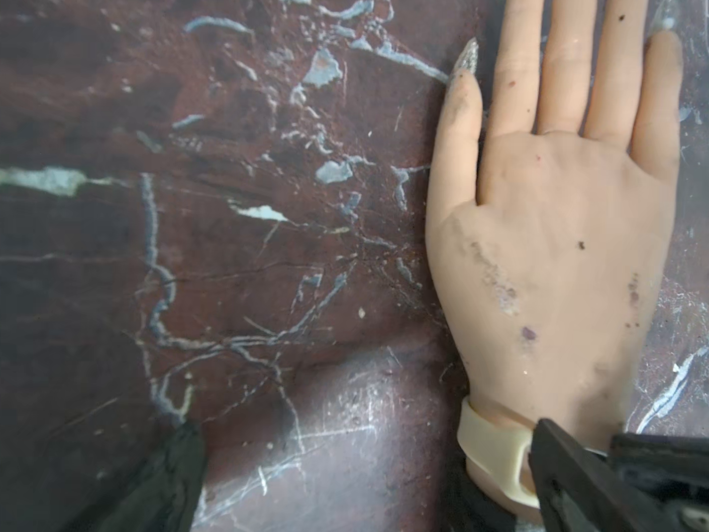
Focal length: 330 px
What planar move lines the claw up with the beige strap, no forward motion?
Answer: Jog 45 mm right and 22 mm down.
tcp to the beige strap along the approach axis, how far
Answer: 11 mm more.
